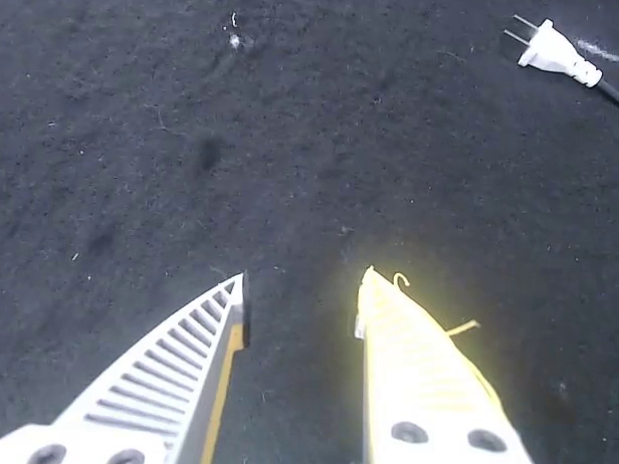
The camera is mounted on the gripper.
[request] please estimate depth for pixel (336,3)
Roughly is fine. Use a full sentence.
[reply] Seen from the camera, pixel (336,3) lies at a depth of 25 centimetres.
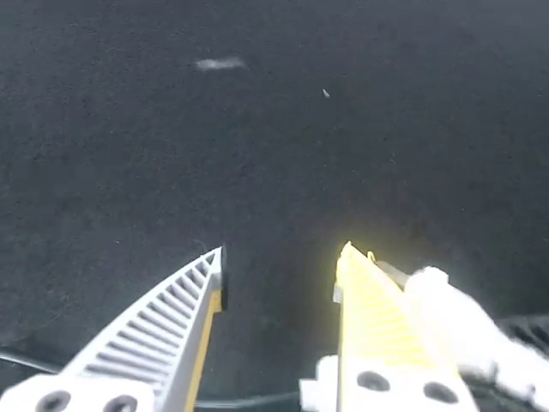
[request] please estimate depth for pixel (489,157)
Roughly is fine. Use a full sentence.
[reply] Seen from the camera, pixel (489,157) lies at a depth of 24 centimetres.
